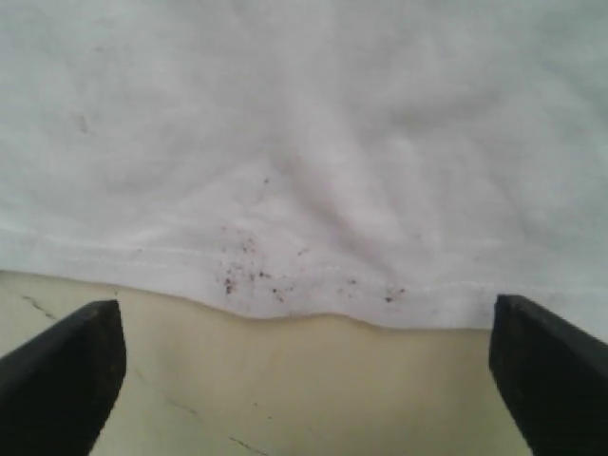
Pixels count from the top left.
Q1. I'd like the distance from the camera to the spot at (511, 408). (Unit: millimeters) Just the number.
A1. 110

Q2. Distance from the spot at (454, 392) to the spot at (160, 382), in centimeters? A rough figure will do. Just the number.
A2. 11

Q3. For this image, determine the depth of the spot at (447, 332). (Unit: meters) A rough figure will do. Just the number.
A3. 0.16

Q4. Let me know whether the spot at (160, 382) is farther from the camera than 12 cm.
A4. Yes.

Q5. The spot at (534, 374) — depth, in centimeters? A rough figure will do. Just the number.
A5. 10

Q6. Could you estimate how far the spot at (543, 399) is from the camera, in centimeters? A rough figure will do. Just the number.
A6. 10

